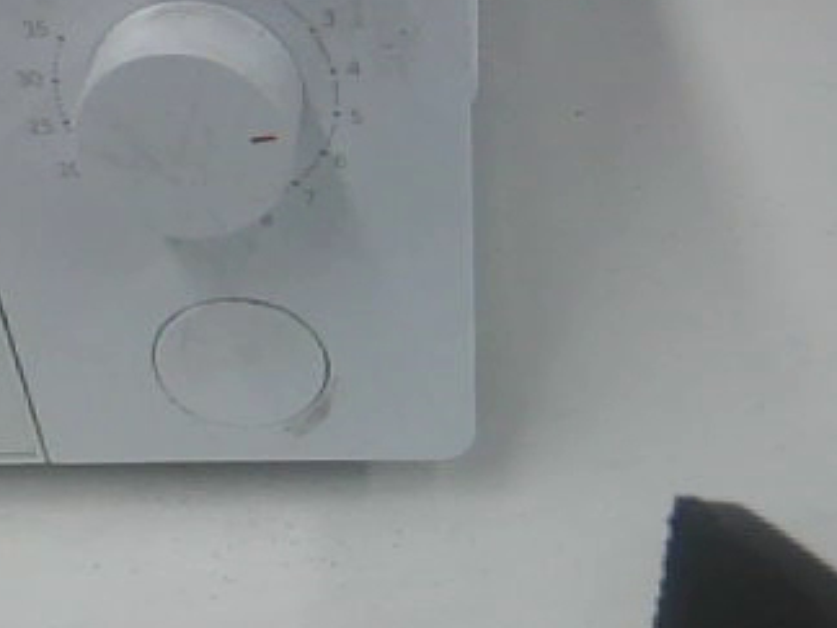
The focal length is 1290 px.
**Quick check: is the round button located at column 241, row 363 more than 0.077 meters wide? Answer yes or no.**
no

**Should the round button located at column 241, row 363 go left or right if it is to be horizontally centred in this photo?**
right

